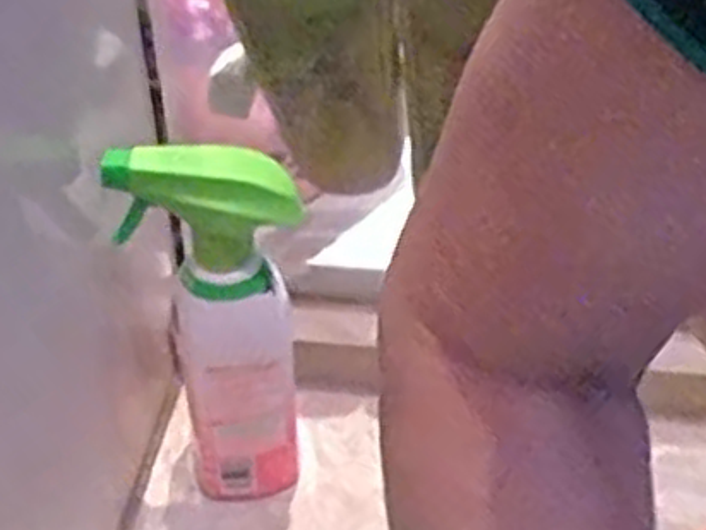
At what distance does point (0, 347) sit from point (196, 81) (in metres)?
0.207

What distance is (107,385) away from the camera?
0.694 m

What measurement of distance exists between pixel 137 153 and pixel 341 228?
306 mm

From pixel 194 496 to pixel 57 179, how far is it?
20.2 cm

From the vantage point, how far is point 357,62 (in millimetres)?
612

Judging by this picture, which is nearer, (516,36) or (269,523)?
(516,36)

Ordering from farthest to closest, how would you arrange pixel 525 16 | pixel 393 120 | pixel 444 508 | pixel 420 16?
pixel 393 120, pixel 420 16, pixel 444 508, pixel 525 16

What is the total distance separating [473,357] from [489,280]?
0.021 meters

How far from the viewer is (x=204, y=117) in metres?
0.728

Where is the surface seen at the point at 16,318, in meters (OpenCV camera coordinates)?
(-0.189, 0.030, 0.629)

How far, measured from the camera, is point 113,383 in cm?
70.0

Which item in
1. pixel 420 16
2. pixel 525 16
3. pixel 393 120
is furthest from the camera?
pixel 393 120

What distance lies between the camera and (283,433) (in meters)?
0.633

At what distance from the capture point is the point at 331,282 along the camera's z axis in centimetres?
74.7

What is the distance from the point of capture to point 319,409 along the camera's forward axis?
69.2 cm

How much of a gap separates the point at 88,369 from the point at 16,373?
0.165 ft

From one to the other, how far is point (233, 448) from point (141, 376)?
0.384 ft

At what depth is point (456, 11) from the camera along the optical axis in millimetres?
571

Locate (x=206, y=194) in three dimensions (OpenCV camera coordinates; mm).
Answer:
(-69, -33, 528)

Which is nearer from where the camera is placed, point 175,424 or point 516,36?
point 516,36

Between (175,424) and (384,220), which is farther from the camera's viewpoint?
(384,220)

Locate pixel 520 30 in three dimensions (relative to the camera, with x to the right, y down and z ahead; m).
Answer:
(0.039, -0.054, 0.255)

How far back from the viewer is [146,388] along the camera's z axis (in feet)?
2.353
